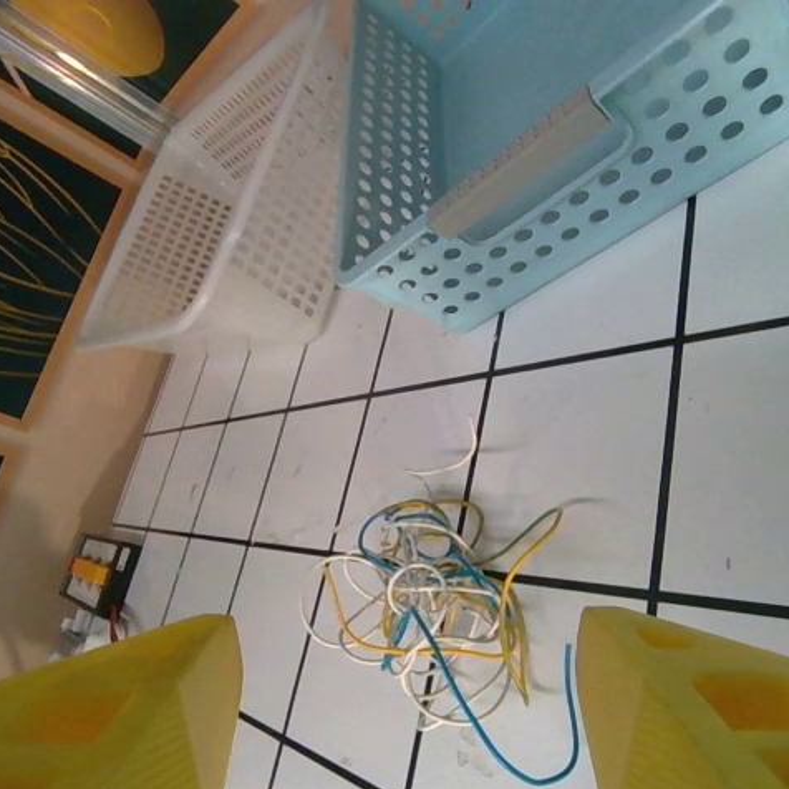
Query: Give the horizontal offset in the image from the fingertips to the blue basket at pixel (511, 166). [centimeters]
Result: right by 4.3 cm
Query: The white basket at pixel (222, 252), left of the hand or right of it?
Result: left
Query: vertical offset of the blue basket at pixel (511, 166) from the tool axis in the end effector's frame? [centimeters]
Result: up by 4.3 cm
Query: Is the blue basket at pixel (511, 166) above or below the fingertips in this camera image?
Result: above
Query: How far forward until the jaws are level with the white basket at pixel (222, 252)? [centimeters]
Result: 33.2 cm
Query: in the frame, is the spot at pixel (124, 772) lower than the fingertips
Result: yes
